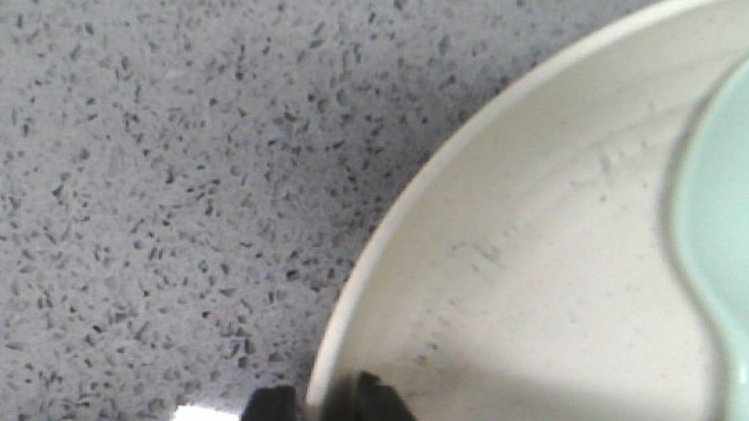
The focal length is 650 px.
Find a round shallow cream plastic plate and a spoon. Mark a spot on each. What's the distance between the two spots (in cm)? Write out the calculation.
Round shallow cream plastic plate: at (516, 297), depth ≈ 13.2 cm
Spoon: at (712, 190), depth ≈ 12.7 cm
Offset across the image ≈ 4.2 cm
Depth offset = 13.2 - 12.7 = 0.5 cm
Total distance = √(offset across the image² + depth offset²) = √(4.2² + 0.5²) = 4.2 cm
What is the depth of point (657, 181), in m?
0.129
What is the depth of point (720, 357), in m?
0.128
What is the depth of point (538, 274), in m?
0.132
